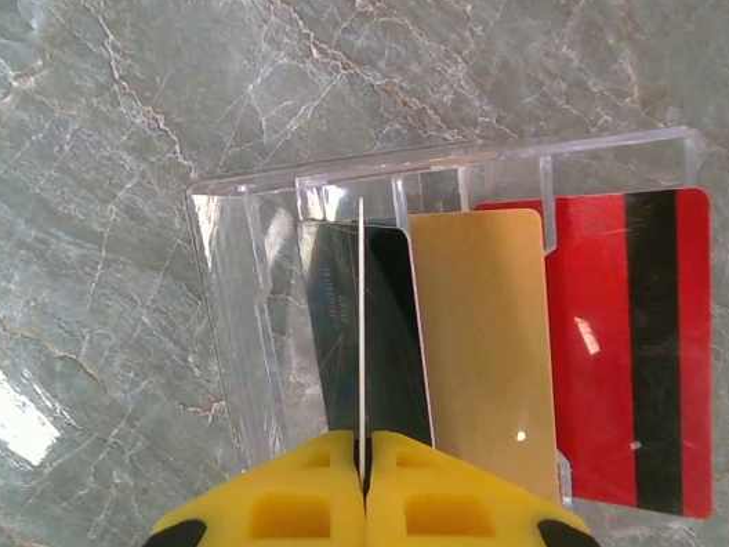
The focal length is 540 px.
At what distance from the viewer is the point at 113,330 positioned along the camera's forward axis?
0.162 metres

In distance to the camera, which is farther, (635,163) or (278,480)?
(635,163)

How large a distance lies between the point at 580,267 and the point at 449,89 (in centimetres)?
7.4

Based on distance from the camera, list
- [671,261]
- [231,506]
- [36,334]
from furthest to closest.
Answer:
[36,334] > [671,261] > [231,506]

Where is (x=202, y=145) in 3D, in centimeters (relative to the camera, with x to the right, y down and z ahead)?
(-4.8, -3.7, 15.7)

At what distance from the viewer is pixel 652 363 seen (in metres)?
0.133

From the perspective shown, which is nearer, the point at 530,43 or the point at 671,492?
the point at 671,492

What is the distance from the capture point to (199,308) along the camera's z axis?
0.166 m

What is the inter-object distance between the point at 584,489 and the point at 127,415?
0.135 metres

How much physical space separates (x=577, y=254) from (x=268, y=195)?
3.50 inches

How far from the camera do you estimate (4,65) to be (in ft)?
0.468

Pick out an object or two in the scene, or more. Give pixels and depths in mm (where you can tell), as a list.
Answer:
- dark card (391, 330): 128 mm
- tan card (481, 344): 130 mm
- red card (591, 372): 136 mm
- clear stand (239, 303)
- thin card (361, 317)

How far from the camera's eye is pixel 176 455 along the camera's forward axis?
17.4 centimetres

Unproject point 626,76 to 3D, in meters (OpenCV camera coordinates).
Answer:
(0.090, -0.068, 0.181)

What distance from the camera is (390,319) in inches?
5.02

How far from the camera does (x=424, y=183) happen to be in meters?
0.172

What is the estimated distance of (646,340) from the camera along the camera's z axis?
132mm

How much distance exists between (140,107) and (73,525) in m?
0.131
